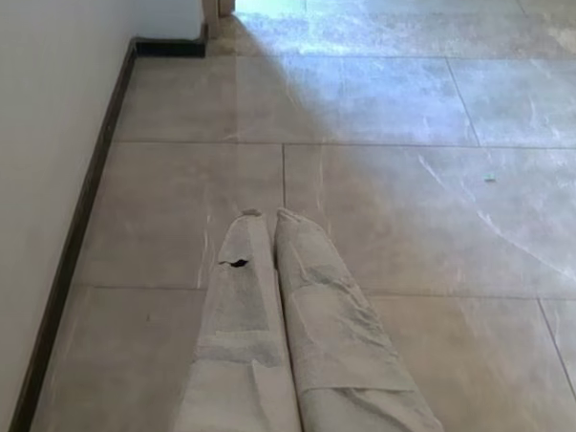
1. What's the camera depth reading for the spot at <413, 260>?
It's about 1.096 m away.
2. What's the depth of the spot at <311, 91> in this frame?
1.493 m.
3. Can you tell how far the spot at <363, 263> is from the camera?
Somewhere near 1.082 m.
